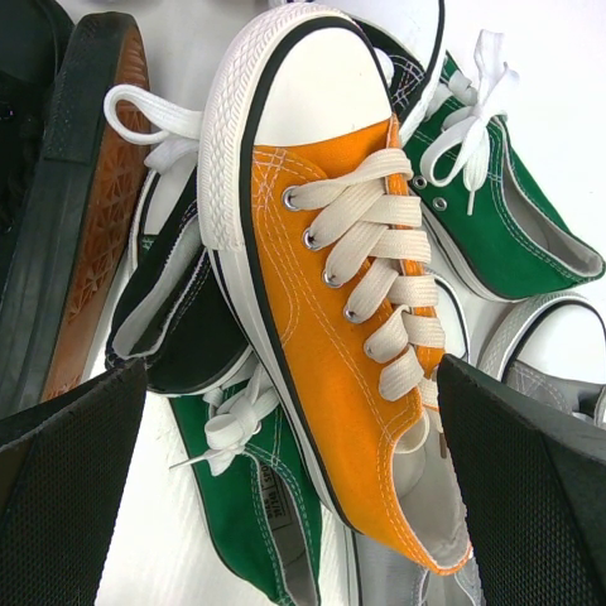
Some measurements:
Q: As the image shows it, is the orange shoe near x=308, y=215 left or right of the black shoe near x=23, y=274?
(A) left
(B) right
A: (B) right
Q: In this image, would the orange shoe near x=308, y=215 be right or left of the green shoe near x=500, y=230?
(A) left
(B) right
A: (A) left
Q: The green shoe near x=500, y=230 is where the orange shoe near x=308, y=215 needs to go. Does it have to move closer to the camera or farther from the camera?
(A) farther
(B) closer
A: (A) farther
